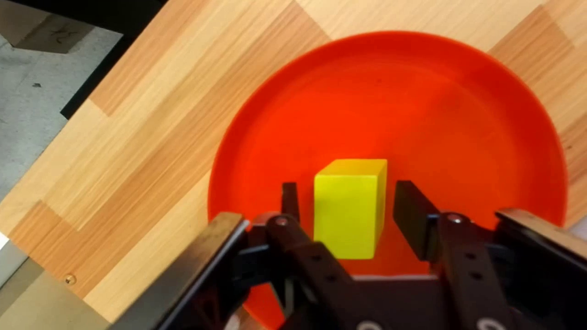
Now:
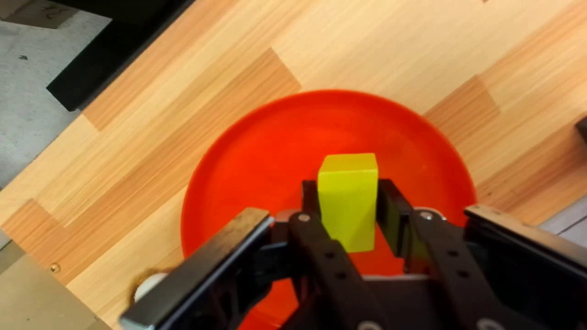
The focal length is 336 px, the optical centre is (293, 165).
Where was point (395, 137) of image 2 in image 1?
[451, 88]
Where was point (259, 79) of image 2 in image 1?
[284, 37]
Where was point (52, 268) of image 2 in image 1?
[67, 280]
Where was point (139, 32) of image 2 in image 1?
hidden
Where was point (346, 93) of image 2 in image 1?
[389, 37]
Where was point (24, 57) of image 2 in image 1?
[38, 85]
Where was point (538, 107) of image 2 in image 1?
out of view
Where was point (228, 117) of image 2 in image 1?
[251, 85]
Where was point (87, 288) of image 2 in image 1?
[107, 300]
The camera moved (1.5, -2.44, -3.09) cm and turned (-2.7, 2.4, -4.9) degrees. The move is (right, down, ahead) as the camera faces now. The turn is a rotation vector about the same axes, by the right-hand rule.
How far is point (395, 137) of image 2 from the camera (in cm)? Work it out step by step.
Match in image 1: (451, 88)
Lens distortion: small
Without the rotation = (451, 88) rotated by (2.7, -2.4, 4.9) degrees = (442, 86)
Parallax in y = 86 - 137 = -51 px
Pixels from centre = 86 - 165 = -79 px
Depth = (focal length * move down - pixels from centre * move ahead) / parallax = (336 * (-2.44) - (-79) * (-3.09)) / (-51) = (-819.84 - 244.11) / (-51) = -1063.95 / (-51) = 20.9 cm
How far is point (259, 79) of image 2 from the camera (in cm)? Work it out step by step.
Match in image 1: (284, 37)
Lens distortion: small
Without the rotation = (284, 37) rotated by (2.7, -2.4, 4.9) degrees = (281, 17)
Parallax in y = 17 - 79 = -62 px
Pixels from centre = 17 - 165 = -148 px
Depth = (focal length * move down - pixels from centre * move ahead) / parallax = (336 * (-2.44) - (-148) * (-3.09)) / (-62) = (-819.84 - 457.32) / (-62) = -1277.16 / (-62) = 20.6 cm
